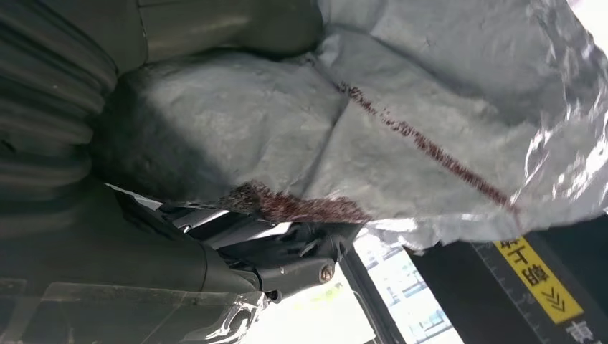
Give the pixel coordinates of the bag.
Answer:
[401,107]

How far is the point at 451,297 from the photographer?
0.342 meters

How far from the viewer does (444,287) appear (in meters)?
0.348
